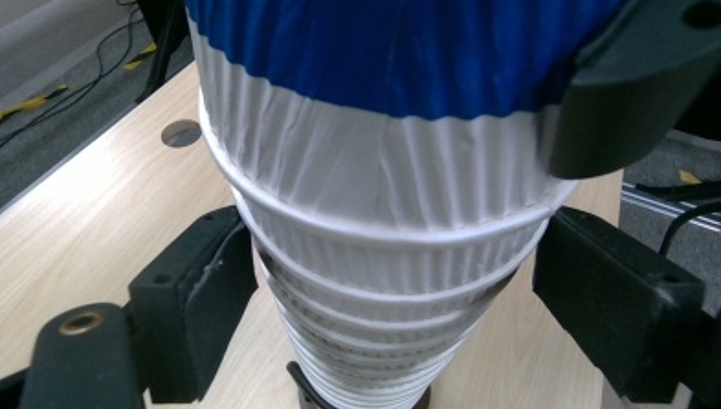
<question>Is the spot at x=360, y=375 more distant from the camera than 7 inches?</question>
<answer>No</answer>
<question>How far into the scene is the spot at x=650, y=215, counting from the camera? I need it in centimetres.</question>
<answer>Roughly 125 centimetres from the viewpoint.</answer>
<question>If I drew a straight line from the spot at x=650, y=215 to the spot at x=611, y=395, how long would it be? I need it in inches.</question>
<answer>The distance is about 42 inches.</answer>
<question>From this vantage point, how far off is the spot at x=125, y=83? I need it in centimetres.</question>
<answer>It's about 151 centimetres away.</answer>
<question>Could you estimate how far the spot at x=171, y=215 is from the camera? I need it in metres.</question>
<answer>Maybe 0.42 metres.</answer>
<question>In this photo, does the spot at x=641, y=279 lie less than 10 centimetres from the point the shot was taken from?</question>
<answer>Yes</answer>
